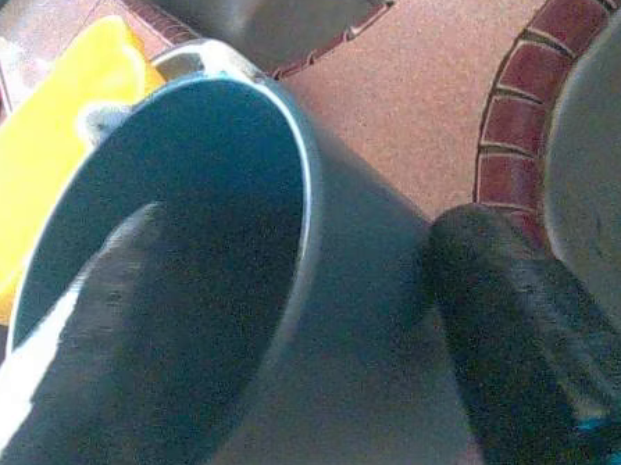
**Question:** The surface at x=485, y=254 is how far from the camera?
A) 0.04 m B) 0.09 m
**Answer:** B

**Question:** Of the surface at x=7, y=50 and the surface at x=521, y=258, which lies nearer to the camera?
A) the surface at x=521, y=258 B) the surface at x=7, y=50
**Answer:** A

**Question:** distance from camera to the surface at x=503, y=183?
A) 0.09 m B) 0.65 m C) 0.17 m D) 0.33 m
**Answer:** C

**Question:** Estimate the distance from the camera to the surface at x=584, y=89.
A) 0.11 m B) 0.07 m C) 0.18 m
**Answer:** C

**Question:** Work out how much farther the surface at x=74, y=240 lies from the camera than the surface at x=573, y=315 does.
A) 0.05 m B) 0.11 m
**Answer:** A

